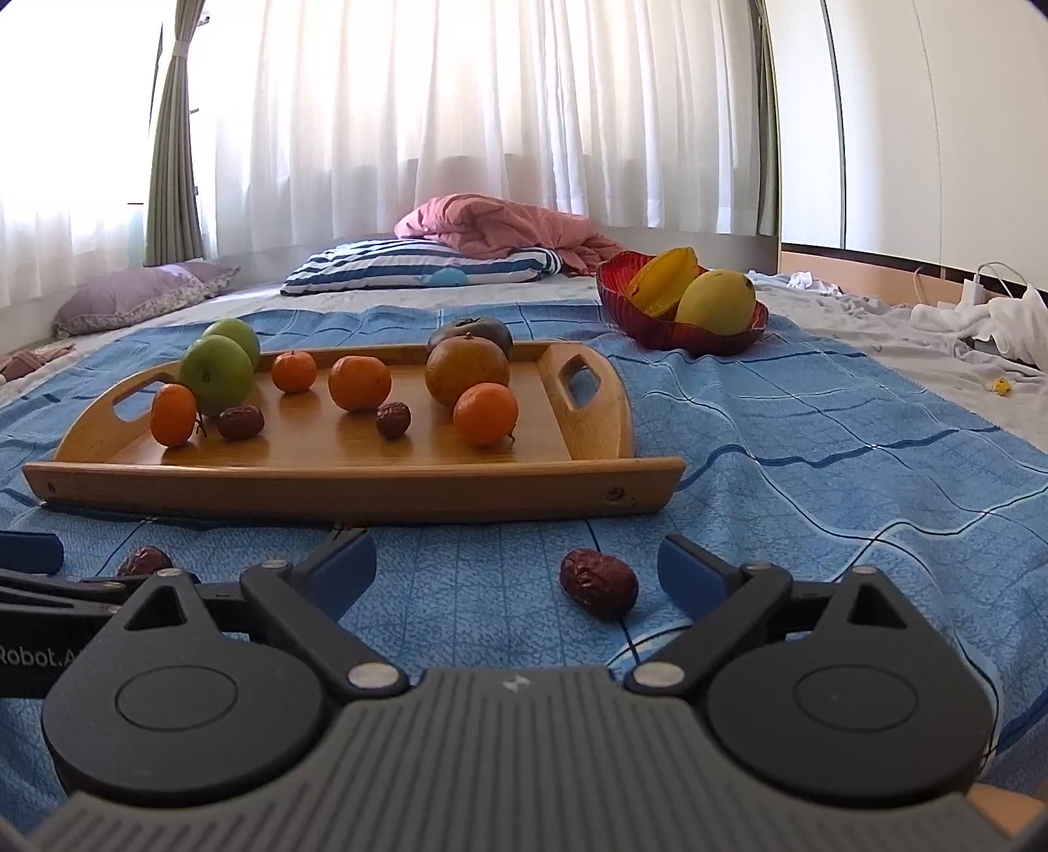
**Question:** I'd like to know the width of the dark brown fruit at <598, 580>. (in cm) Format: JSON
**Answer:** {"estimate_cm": 2.0}

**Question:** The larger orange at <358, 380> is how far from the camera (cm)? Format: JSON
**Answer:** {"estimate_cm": 30.3}

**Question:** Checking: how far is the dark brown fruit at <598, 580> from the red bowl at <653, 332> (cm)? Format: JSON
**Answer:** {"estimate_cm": 40.8}

